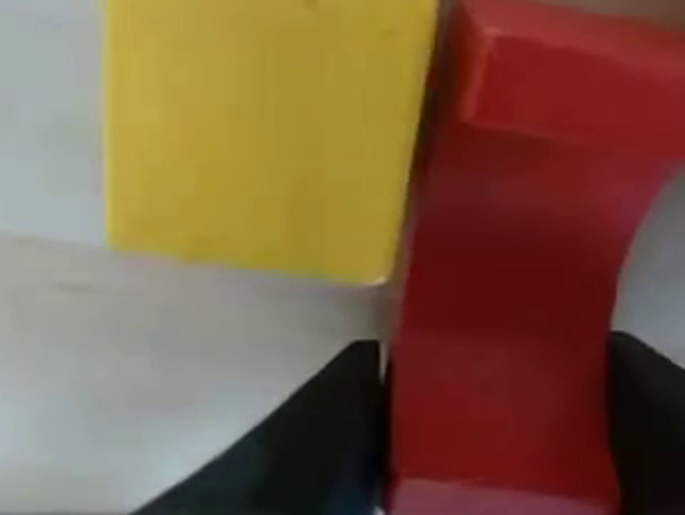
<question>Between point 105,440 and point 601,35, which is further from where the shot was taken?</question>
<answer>point 105,440</answer>
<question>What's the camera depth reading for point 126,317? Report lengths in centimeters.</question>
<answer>12</answer>
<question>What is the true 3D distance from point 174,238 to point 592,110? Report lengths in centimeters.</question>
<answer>4</answer>
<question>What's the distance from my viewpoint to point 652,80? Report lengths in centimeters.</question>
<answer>7</answer>
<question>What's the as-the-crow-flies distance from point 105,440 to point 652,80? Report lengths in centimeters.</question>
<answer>11</answer>
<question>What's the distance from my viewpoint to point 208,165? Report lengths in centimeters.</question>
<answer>7</answer>
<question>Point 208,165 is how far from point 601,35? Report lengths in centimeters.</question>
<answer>4</answer>
